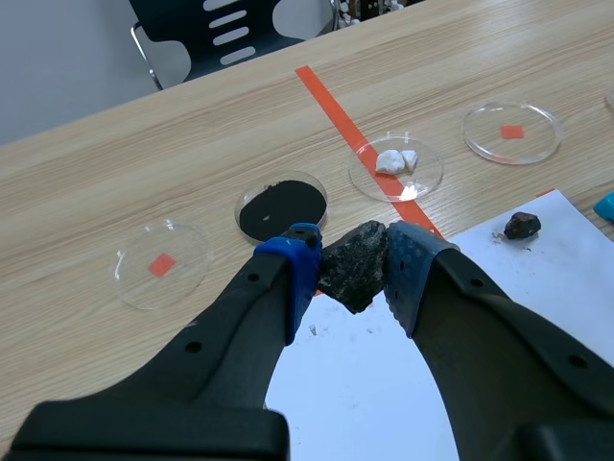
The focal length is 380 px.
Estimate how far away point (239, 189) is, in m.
0.380
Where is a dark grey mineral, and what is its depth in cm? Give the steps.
Position in the image: (352, 278)
Edge pixels: (322, 264), (383, 268)
Apparent size = √((383 - 322)² + (268 - 264)²) = 61 px
Actual size ≈ 2.1 cm
Distance = focal length × actual size / apparent size = 380 × 2.1 / 61 = 13.1 cm
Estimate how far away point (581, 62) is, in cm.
43.0
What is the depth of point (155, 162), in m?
0.421
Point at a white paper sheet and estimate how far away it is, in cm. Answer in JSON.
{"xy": [355, 391], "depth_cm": 25.4}
